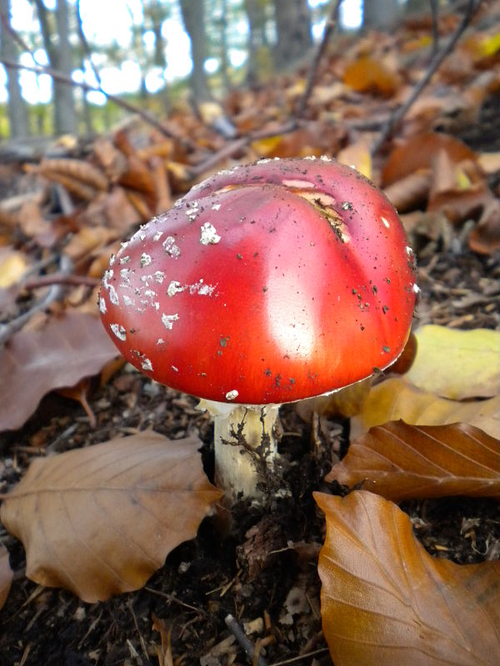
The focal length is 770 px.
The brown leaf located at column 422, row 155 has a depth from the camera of 39.9 cm.
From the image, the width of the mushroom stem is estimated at 2.2 cm.
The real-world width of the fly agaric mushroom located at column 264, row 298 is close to 8.9 cm.
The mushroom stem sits 26.2 cm from the camera.
